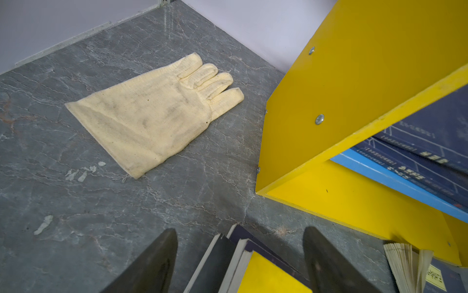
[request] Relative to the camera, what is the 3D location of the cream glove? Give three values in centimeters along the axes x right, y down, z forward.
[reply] -12.5, -3.5, 24.3
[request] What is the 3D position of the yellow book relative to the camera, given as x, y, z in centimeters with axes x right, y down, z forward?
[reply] 2.8, 10.8, 14.4
